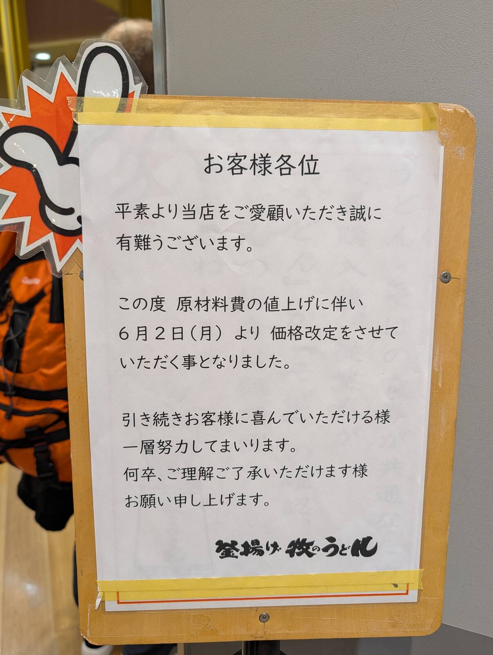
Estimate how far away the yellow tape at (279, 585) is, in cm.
42.3
